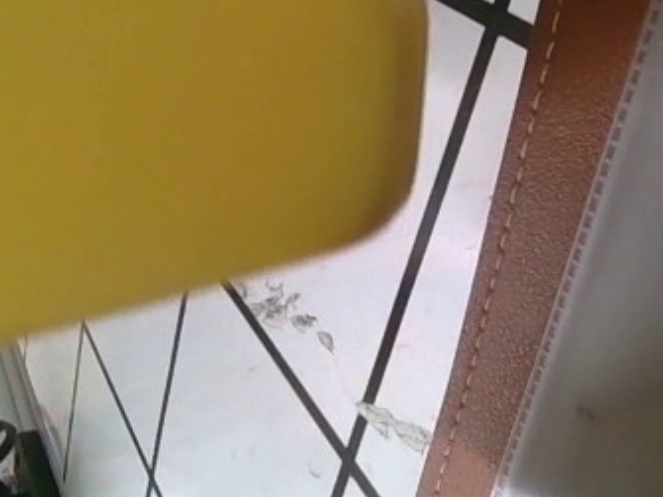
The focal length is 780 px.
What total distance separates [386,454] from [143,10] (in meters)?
0.14

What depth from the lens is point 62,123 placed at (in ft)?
0.13

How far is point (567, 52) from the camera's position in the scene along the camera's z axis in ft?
0.29

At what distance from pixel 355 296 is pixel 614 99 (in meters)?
0.09

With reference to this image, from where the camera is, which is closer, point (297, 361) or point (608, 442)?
point (608, 442)

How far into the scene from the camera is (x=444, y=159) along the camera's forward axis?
0.468 ft

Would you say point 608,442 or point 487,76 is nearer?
point 608,442

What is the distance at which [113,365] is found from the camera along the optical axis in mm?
329

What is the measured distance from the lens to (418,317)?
0.496 feet

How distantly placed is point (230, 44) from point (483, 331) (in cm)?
7.3

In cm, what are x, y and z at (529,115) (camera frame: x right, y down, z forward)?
(2.4, -1.6, 9.3)

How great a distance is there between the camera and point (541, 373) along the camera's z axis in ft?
0.32

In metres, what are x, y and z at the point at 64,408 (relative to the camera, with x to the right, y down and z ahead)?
(-0.131, 0.080, 0.405)

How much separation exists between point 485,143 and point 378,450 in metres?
0.07

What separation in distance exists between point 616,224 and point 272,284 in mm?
128

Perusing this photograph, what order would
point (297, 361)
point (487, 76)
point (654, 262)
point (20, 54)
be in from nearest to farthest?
point (20, 54)
point (654, 262)
point (487, 76)
point (297, 361)

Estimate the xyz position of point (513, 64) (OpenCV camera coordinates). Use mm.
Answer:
(30, -30, 127)

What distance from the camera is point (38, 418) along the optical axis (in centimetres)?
45.9

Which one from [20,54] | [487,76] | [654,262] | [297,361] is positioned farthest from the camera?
[297,361]

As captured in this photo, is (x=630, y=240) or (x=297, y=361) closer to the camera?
(x=630, y=240)

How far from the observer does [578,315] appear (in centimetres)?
9.1

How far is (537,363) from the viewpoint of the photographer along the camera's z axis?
9.7cm
